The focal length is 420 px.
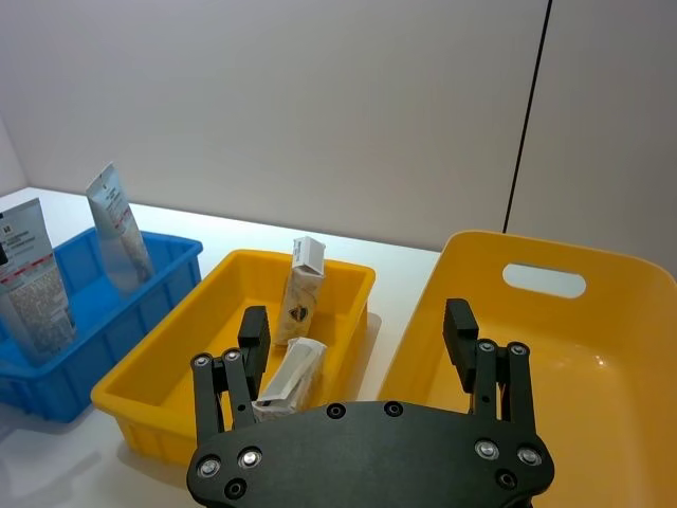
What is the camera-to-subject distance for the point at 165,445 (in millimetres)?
327

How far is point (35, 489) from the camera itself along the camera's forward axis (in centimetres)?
32.6

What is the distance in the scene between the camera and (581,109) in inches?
18.88

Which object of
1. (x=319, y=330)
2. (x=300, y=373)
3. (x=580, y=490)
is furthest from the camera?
(x=319, y=330)

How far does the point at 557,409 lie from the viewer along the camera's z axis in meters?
0.392

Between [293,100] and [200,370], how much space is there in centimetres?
51.2

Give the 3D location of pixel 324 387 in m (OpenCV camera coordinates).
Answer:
(-0.013, 0.106, 0.328)

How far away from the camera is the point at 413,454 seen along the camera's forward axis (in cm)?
10.6

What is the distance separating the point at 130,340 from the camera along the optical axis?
432 millimetres

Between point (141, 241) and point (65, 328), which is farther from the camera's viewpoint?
point (141, 241)

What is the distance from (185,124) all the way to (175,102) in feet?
0.119

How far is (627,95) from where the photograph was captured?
0.457 meters

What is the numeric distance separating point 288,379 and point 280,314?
0.157 m

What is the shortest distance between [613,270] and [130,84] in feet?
2.355

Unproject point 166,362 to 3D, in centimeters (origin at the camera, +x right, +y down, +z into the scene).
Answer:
(-16.5, 10.4, 39.4)

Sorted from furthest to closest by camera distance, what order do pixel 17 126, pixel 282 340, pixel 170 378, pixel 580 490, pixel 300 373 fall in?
pixel 17 126
pixel 282 340
pixel 170 378
pixel 580 490
pixel 300 373

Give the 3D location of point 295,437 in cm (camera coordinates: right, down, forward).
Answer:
(-1.2, 5.0, 11.3)

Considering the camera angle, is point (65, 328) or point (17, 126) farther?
point (17, 126)

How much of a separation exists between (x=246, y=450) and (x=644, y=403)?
39.6 centimetres

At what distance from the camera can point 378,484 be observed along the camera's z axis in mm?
100

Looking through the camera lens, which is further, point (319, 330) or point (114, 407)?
point (319, 330)

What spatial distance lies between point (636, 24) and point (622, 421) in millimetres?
394

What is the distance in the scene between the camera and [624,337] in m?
0.421
